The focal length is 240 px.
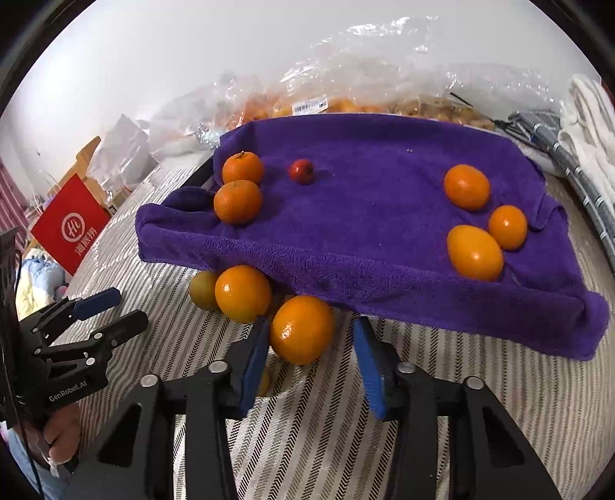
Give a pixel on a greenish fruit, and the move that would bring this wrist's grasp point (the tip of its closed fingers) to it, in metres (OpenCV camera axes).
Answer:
[204,290], offset (-0.069, -0.018, 0.008)

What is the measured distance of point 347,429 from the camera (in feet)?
0.310

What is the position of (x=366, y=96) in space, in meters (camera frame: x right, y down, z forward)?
(0.075, -0.229, 0.265)

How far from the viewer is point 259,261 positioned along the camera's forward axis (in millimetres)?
128

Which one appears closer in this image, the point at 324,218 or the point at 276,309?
the point at 276,309

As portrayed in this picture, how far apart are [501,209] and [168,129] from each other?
1.576 ft

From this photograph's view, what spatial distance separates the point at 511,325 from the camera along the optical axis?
9.2cm

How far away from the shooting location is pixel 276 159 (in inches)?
9.86

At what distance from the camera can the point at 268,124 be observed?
0.261m

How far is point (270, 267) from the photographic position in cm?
12.7

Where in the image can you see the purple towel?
(384, 215)

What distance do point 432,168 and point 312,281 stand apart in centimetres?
16.7

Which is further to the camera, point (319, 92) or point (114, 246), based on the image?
point (319, 92)

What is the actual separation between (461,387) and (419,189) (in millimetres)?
160

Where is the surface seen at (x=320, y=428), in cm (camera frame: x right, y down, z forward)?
(0.4, 8.3, 9.7)

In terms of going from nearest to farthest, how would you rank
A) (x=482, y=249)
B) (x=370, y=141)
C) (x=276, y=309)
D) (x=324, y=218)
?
(x=482, y=249) → (x=276, y=309) → (x=324, y=218) → (x=370, y=141)

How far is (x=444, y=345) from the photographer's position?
0.361ft

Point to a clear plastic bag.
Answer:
(384, 89)

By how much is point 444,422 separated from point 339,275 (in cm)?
9.5

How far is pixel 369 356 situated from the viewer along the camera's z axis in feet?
0.284
